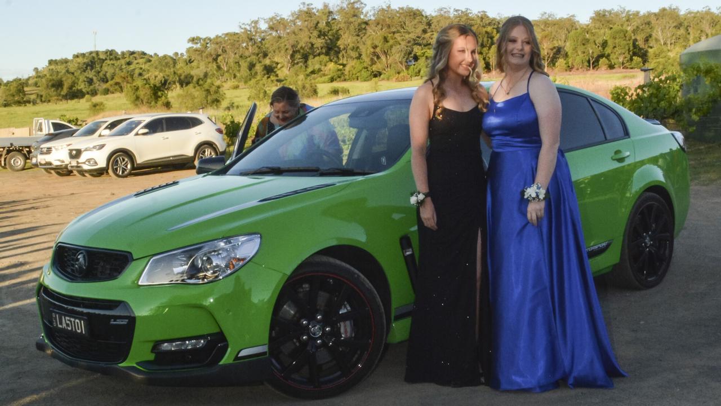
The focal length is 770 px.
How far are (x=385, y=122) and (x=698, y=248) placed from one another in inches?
170

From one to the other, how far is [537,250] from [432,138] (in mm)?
832

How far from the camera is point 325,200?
13.1 feet

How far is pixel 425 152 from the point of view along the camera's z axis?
410 centimetres

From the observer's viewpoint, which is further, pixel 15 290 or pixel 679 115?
pixel 679 115

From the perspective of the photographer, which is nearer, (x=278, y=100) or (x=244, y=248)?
(x=244, y=248)

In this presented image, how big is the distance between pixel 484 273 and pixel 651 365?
1111mm

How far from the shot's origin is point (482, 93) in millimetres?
4219

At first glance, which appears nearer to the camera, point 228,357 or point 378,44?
point 228,357

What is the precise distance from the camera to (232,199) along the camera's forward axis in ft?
13.5

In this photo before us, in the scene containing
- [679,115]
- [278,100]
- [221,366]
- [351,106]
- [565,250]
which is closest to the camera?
[221,366]

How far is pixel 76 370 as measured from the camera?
15.5 feet

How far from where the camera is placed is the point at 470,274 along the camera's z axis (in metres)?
4.19

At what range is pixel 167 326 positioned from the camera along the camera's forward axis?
3.54m

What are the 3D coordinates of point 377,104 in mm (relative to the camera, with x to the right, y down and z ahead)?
(108, -638, 5027)

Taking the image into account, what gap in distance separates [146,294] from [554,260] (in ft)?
7.11

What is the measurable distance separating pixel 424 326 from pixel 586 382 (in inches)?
35.4

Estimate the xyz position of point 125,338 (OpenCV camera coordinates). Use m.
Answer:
(-1.09, 0.63, 3.60)

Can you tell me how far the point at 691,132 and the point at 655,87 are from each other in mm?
1339

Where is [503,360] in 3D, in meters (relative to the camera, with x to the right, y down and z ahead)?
(0.76, 0.84, 4.14)

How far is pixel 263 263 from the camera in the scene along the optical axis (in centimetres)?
362

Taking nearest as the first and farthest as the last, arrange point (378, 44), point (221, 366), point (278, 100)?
point (221, 366) < point (278, 100) < point (378, 44)

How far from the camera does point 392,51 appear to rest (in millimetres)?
78938
